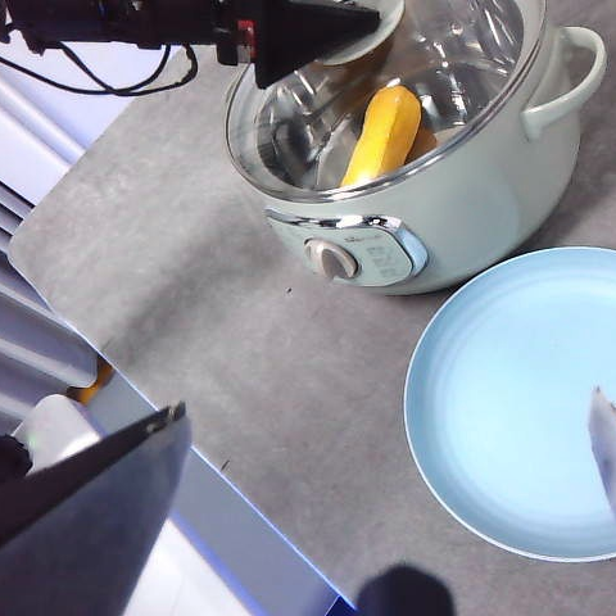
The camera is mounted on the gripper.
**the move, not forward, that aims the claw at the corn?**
0.9 centimetres left, 3.6 centimetres up.

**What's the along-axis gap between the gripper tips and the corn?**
34.7 centimetres.

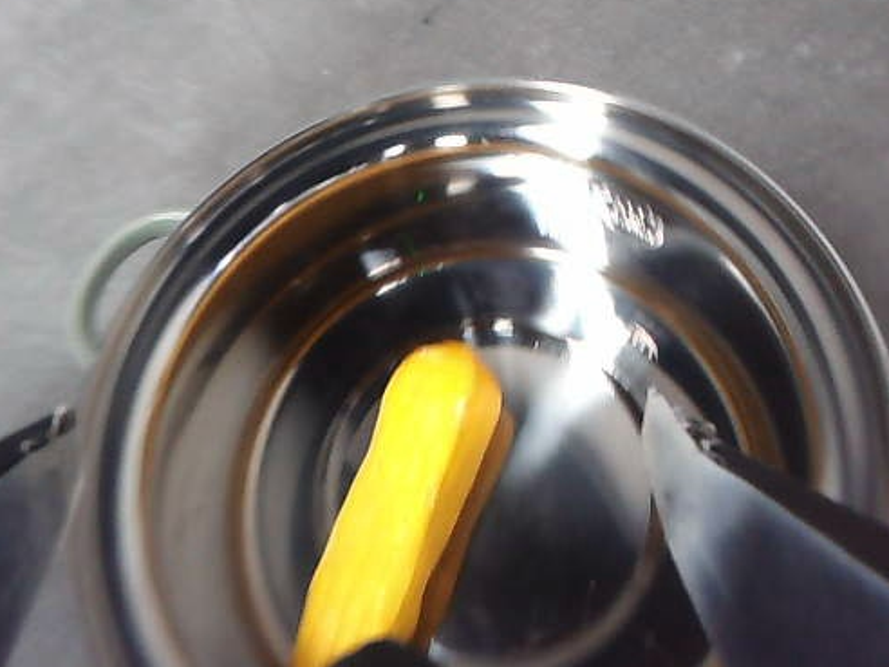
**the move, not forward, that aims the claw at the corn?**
1.2 centimetres right, 10.1 centimetres down.

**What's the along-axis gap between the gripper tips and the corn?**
11.4 centimetres.

